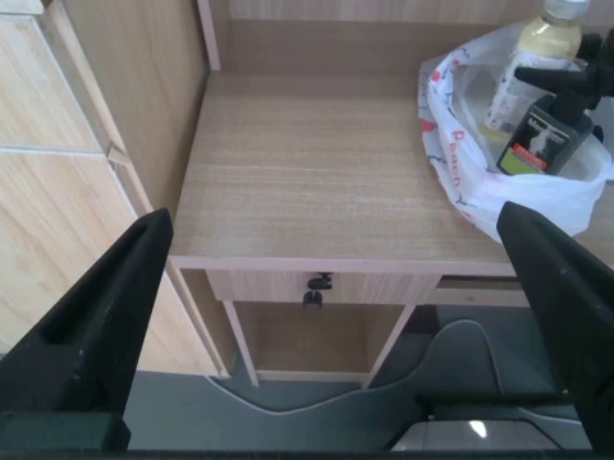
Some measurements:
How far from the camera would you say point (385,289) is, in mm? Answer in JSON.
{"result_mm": 552}

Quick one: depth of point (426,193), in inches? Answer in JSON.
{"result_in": 20.7}

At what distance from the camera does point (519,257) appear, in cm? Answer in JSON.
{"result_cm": 11.8}

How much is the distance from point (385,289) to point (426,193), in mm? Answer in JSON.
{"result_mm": 132}

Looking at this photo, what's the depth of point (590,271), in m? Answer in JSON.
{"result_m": 0.098}

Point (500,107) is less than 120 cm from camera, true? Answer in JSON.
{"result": true}

